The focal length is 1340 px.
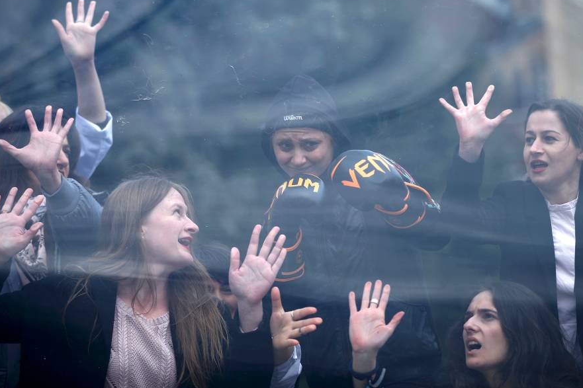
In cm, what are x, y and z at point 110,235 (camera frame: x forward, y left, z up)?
(473, 64, -15)

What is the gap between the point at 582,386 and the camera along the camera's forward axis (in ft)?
13.9

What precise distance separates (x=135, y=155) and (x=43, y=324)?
82cm

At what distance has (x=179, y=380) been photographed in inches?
177

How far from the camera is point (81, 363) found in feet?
14.7

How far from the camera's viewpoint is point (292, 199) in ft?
14.9

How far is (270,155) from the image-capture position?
4.89m

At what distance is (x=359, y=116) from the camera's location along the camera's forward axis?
15.9 ft

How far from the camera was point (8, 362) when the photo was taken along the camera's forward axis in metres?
4.89

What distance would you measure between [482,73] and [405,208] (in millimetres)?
658

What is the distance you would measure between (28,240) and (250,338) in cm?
86

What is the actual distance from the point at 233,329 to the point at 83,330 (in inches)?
19.9

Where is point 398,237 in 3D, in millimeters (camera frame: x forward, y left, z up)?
(4539, -361, -148)

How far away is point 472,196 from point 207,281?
1.00 m

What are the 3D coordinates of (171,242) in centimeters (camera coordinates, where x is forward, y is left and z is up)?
(468, 42, -17)

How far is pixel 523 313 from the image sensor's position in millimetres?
4321

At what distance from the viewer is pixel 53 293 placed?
4.68 meters

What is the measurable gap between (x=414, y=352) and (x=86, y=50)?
1681mm
